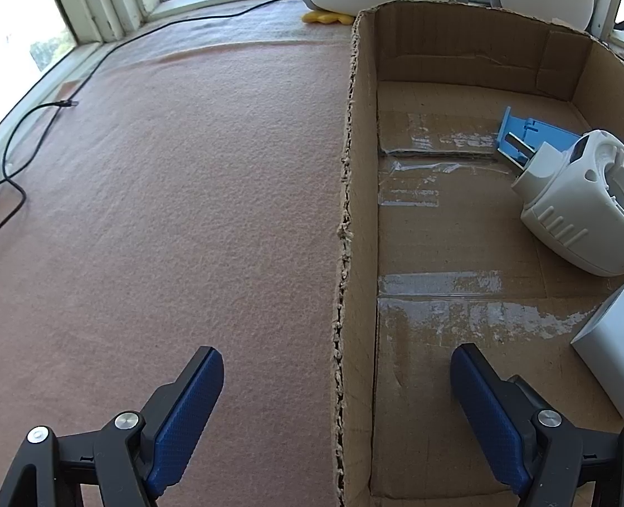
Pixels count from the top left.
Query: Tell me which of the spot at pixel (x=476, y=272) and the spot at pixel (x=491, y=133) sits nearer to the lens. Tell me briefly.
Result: The spot at pixel (x=476, y=272) is nearer the lens.
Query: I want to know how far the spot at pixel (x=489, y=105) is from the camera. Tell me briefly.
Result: Approximately 18.7 cm.
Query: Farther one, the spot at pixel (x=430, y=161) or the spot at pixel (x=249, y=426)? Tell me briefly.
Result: I think the spot at pixel (x=430, y=161).
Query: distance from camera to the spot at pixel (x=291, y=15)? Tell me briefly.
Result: 32.4 cm or so.
